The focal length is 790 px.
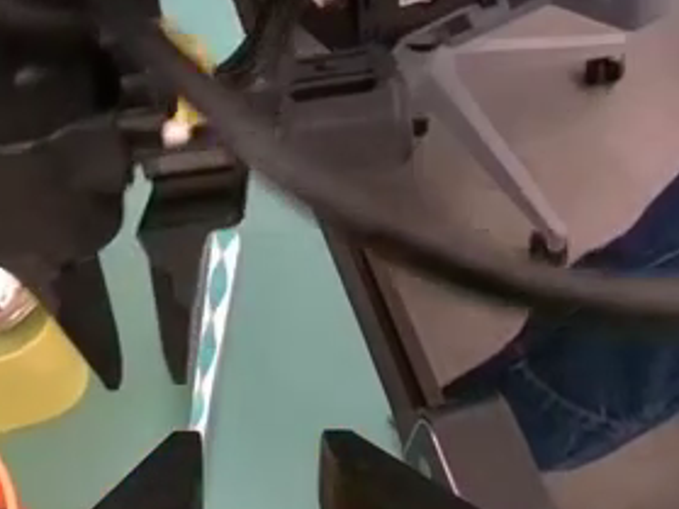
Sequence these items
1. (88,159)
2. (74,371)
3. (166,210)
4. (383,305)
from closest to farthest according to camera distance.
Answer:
(88,159), (166,210), (74,371), (383,305)

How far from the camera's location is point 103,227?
0.169 metres

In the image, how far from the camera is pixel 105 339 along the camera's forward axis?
25.1cm

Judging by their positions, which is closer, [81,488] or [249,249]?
[81,488]

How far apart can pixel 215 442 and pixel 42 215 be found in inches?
5.99

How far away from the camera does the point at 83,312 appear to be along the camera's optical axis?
23.9 cm

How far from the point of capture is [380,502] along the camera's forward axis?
0.081 metres

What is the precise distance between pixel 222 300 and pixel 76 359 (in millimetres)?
67

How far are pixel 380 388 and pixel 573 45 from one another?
4.083 feet

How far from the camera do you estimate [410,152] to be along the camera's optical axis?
21.3cm

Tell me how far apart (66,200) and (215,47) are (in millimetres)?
256

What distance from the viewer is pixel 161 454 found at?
3.62 inches

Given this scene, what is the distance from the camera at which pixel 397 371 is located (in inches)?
12.01

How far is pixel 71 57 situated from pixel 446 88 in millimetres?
1217

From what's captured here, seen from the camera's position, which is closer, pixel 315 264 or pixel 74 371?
pixel 74 371

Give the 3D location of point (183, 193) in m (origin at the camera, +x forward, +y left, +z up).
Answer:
(0.217, 0.044, 0.017)

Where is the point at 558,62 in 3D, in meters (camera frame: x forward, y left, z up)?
(1.488, -0.365, 0.327)

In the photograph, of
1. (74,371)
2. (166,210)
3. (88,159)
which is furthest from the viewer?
(74,371)

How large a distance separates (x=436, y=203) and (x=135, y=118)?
119.3 cm

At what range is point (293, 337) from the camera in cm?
31.3

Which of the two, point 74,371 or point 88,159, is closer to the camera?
point 88,159

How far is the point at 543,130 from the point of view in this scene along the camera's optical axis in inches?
55.63

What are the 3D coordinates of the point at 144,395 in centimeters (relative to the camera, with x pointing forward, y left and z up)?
(30.0, 7.6, -5.5)
